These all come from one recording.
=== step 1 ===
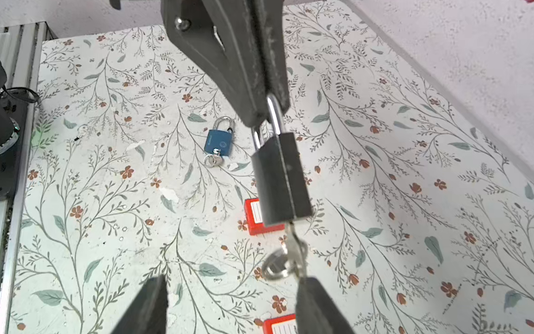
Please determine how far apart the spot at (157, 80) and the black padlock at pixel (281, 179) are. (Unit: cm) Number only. 50.1
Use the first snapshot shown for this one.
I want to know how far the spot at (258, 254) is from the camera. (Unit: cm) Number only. 40.1
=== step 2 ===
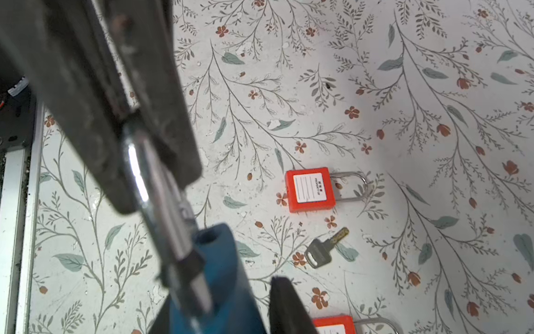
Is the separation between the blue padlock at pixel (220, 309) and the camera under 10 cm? yes
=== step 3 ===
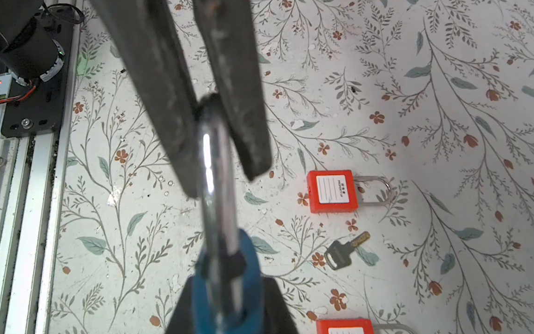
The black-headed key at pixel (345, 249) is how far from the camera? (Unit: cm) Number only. 34.2
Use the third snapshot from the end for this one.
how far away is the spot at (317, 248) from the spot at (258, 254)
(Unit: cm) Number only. 7.4
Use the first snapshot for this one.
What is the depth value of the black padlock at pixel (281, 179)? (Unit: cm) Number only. 11.2
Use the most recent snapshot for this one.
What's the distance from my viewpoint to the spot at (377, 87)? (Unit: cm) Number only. 41.0
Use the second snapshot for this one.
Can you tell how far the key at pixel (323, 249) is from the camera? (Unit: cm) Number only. 33.9
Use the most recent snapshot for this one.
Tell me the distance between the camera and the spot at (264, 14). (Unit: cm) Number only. 44.1
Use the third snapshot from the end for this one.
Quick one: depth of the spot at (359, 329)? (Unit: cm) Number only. 37.6
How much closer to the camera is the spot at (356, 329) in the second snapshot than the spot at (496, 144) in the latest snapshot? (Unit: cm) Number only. 7.1
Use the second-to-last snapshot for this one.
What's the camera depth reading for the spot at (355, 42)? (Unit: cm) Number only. 42.8
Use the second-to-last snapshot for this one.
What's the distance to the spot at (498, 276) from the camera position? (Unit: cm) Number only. 34.7
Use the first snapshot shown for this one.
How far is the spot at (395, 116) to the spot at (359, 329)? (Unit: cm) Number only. 33.2
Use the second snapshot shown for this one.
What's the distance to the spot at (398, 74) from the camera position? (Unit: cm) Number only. 41.5
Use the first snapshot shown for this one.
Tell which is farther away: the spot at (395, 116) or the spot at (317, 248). spot at (395, 116)
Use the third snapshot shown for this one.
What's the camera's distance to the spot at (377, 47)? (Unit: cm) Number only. 43.1
